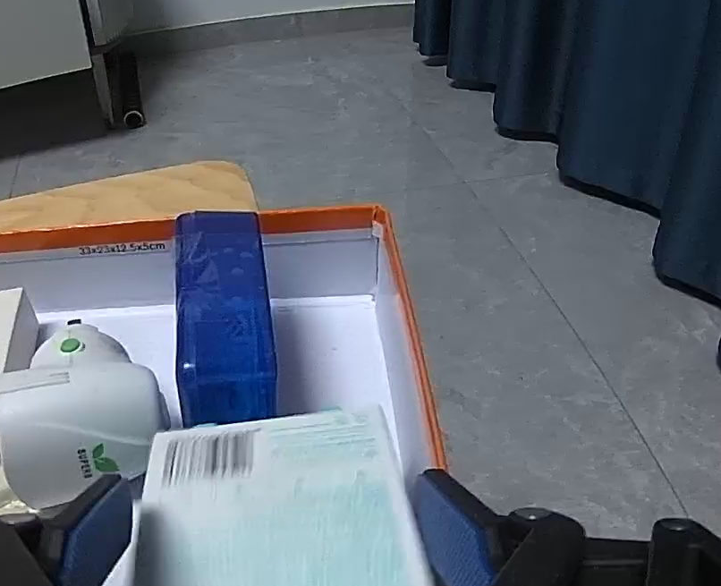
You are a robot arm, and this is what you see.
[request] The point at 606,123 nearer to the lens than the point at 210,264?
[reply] No.
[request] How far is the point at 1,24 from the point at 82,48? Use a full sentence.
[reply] The point at 1,24 and the point at 82,48 are 15.3 centimeters apart.
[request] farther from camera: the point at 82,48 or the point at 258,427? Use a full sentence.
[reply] As for the point at 82,48 and the point at 258,427, the farther away is the point at 82,48.
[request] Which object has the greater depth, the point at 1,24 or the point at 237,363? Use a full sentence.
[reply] Comparing the point at 1,24 with the point at 237,363, the object at greater depth is the point at 1,24.
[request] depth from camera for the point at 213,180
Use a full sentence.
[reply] The point at 213,180 has a depth from the camera of 39.8 centimeters.
